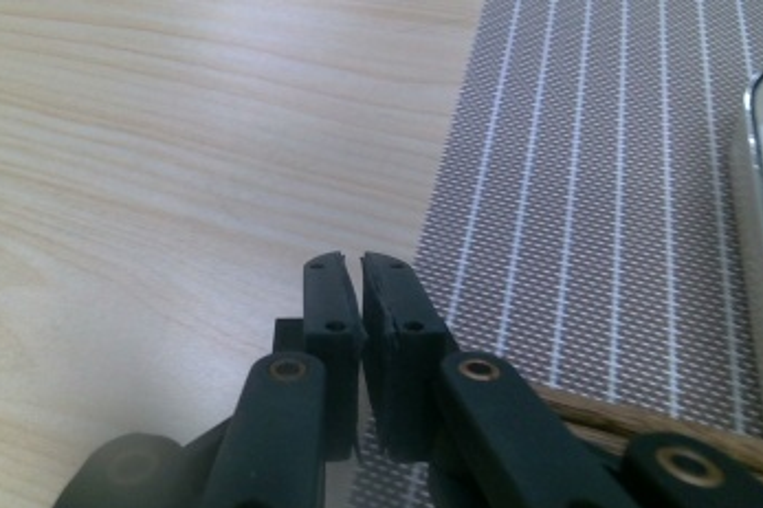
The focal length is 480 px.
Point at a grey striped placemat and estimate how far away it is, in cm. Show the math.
Position in the image: (579, 258)
Endpoints: (432, 204), (731, 216)
Size in the image = √((731 − 432)² + (216 − 204)²) = 299 px
True size ≈ 8.0 cm
Distance = focal length × true size ÷ size in the image = 480 × 8.0 ÷ 299 = 12.8 cm
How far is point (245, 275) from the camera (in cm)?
13.1
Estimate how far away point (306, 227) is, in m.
0.138
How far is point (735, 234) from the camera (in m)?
0.126
